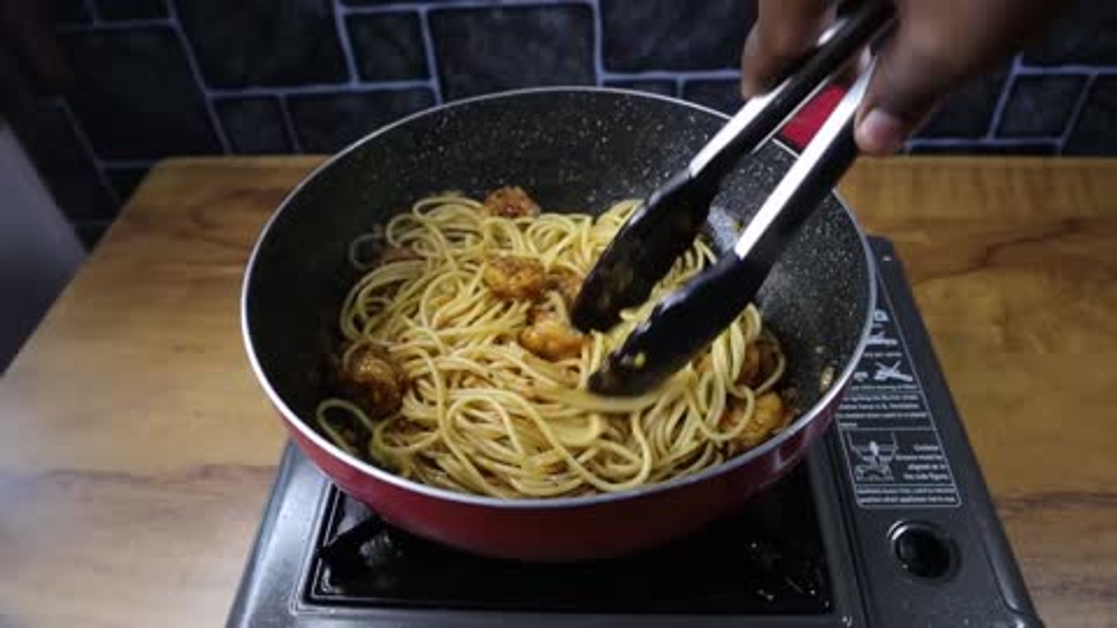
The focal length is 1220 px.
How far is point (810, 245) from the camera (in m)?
0.610
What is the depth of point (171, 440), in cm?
63.9
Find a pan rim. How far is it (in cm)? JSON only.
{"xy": [543, 501], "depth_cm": 46.3}
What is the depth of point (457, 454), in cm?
58.3
